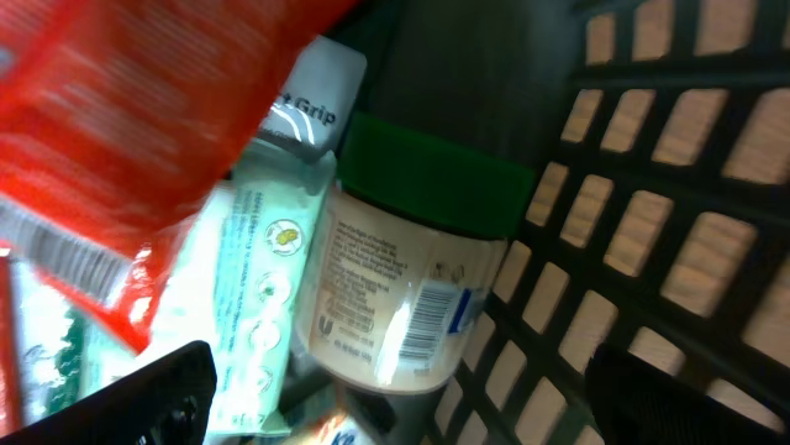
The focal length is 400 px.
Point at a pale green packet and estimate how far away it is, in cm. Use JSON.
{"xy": [280, 184], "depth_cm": 13.9}
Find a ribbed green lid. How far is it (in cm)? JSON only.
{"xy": [410, 172], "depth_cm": 11.4}
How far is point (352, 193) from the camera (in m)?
0.123
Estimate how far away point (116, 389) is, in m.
0.070
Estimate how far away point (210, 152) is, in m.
0.113
